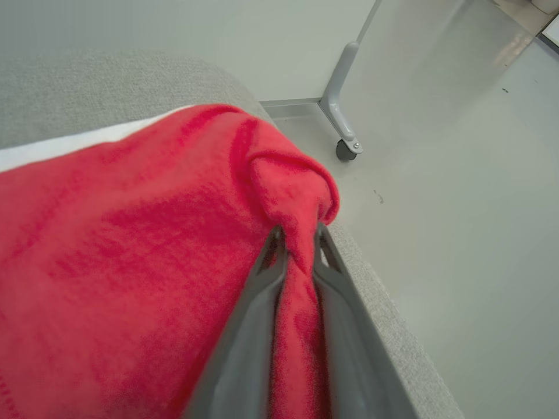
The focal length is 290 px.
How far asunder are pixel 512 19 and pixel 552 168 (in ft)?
7.55

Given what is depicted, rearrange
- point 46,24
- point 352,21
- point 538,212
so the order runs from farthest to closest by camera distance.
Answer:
point 538,212 → point 352,21 → point 46,24

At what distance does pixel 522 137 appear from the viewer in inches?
54.42

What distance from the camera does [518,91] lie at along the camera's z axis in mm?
1692

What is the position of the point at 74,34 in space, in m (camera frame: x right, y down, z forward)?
(-0.324, -0.277, 0.443)

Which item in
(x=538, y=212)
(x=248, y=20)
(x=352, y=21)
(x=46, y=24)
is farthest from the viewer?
(x=538, y=212)

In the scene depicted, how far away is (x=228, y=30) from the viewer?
56.0 cm

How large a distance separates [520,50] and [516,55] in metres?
0.21

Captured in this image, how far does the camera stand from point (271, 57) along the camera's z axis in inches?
26.11

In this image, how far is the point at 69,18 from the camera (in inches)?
16.63

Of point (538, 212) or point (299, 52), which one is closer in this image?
point (299, 52)

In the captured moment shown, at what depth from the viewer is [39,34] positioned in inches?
16.45

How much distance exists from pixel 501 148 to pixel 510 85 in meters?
0.85

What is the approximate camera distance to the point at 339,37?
27.67 inches

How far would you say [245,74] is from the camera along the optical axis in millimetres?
668

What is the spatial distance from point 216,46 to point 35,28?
0.30 m

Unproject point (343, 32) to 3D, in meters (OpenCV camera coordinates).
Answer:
(0.159, -0.438, 0.697)

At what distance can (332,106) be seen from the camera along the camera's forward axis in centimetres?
84.1

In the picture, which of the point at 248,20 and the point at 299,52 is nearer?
the point at 248,20

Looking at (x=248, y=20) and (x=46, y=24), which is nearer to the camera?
(x=46, y=24)

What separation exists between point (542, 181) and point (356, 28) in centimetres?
113.7

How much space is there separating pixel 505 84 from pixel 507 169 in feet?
3.15

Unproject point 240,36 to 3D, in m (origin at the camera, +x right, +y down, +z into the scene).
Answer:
(-0.080, -0.355, 0.582)
